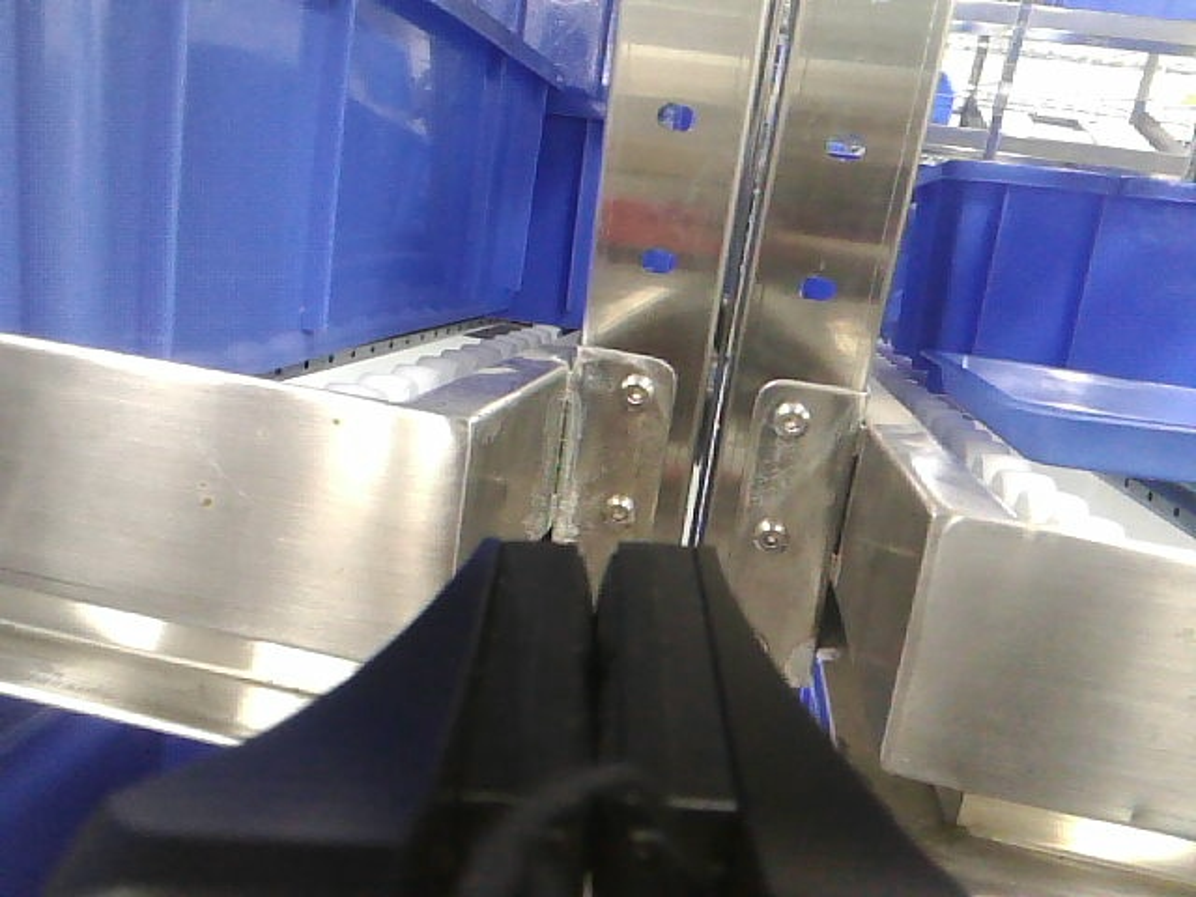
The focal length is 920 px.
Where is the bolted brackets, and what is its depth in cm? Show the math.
Location: (617, 451)
Endpoints: (564, 464), (660, 476)
Size in the image = √((660 − 564)² + (476 − 464)²) = 97 px
Physical size ≈ 3.8 cm
Depth = focal length × physical size ÷ size in the image = 920 × 3.8 ÷ 97 = 36.0 cm
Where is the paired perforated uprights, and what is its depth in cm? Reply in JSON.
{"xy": [767, 281], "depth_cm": 31.9}
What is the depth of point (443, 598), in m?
0.095
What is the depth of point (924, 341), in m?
0.695
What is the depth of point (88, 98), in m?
0.256
